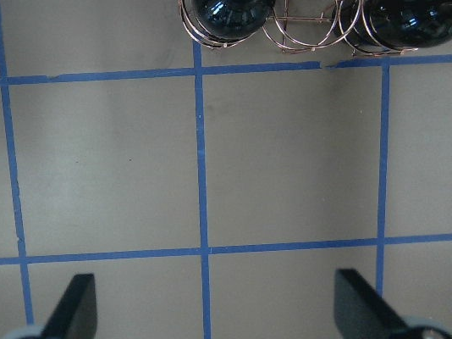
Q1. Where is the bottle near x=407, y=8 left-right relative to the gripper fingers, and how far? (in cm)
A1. 18 cm to the right

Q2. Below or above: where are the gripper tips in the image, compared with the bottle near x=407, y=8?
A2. below

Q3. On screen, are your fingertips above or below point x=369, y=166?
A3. below

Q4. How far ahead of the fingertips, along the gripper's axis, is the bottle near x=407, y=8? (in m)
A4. about 0.18 m

